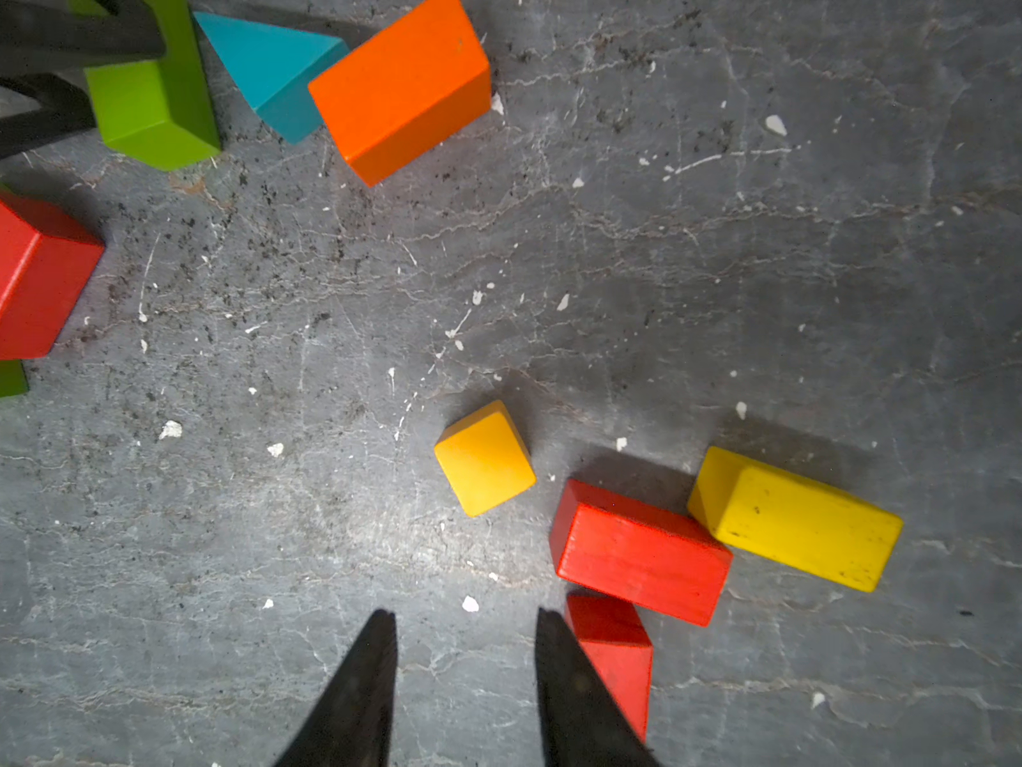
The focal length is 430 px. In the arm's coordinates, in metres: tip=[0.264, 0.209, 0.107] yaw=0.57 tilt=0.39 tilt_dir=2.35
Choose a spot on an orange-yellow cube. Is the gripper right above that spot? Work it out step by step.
Orange-yellow cube: pixel (483, 458)
Going straight down, the gripper lands at: (493, 512)
Error right in the picture ≈ -0.004 m
Error up in the picture ≈ 0.019 m
Picture right, in the arm's axes = (cos(yaw), sin(yaw)) = (cos(0.57), sin(0.57)) = (0.842, 0.540)
Picture up, in the arm's axes = (-sin(yaw), cos(yaw)) = (-0.540, 0.842)
Move = error right · picture right + error up · picture up = -0.004 · (0.842, 0.540) + 0.019 · (-0.540, 0.842) = (-0.014, 0.014) m
Target = tip + move = (0.264, 0.209) + (-0.014, 0.014) = (0.250, 0.223) m
Distance to move = √((-0.014)² + 0.014²) = 0.01980 m
Lined up (within 0.02 m)? 0.01980 < 0.02, so yes
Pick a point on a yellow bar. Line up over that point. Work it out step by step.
Yellow bar: pixel (795, 518)
Going straight down, the gripper lands at: (493, 512)
Error right in the picture ≈ 0.109 m
Error up in the picture ≈ 0.001 m
Picture right, in the arm's axes = (cos(yaw), sin(yaw)) = (cos(0.57), sin(0.57)) = (0.842, 0.540)
Picture up, in the arm's axes = (-sin(yaw), cos(yaw)) = (-0.540, 0.842)
Move = error right · picture right + error up · picture up = 0.109 · (0.842, 0.540) + 0.001 · (-0.540, 0.842) = (0.091, 0.060) m
Target = tip + move = (0.264, 0.209) + (0.091, 0.060) = (0.355, 0.269) m
Distance to move = √(0.091² + 0.060²) = 0.109 m
Lined up already (within 0.02 m)? 0.109 ≥ 0.02, so no
